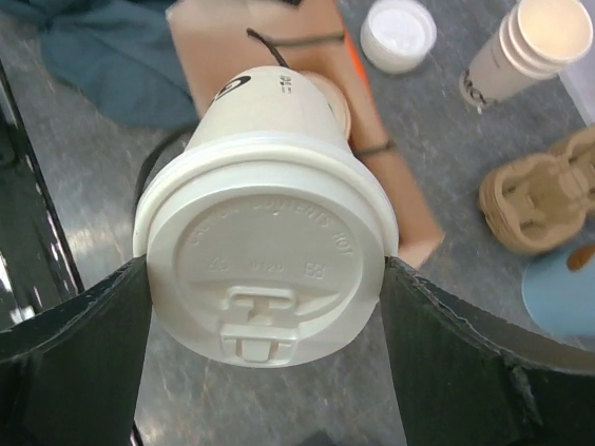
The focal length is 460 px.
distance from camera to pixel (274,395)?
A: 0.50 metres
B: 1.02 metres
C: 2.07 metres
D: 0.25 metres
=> A
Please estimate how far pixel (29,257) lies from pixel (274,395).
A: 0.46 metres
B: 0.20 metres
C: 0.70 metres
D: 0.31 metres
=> D
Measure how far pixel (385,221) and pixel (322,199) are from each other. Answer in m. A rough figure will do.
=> 0.02 metres
